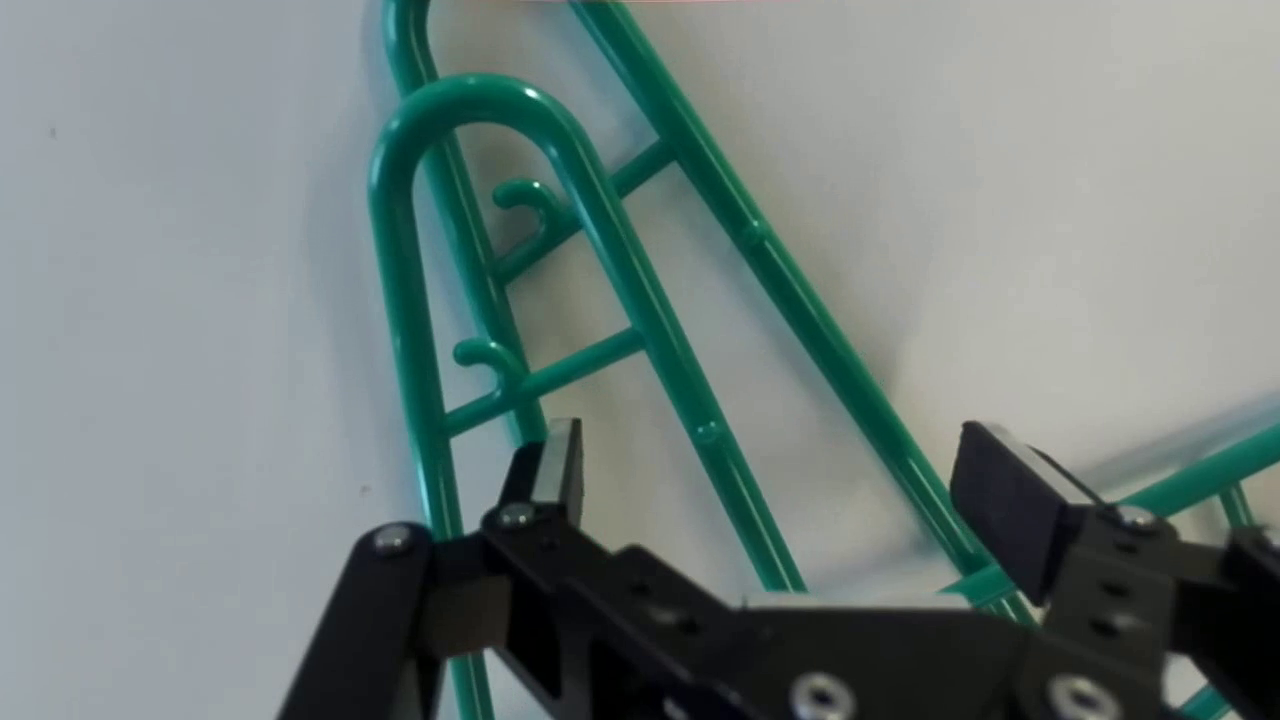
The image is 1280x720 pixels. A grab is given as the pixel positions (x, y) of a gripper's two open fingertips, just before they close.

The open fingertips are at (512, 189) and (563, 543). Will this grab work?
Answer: No

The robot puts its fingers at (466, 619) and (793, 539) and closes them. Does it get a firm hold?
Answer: No

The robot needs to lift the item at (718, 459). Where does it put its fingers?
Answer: [[381, 454], [710, 300]]

